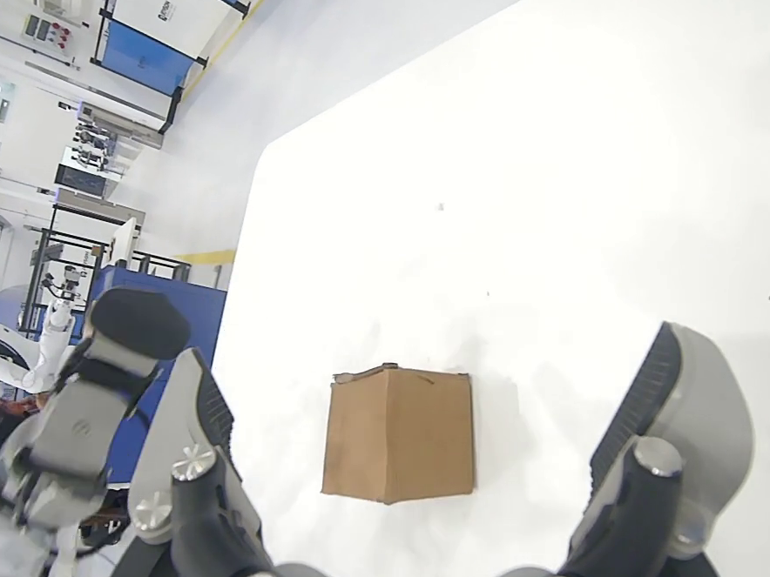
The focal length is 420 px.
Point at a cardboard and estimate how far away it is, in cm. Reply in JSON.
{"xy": [397, 429], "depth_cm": 27.2}
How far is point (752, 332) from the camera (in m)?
0.20
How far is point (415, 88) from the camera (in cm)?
44.4
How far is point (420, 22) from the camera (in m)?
1.79
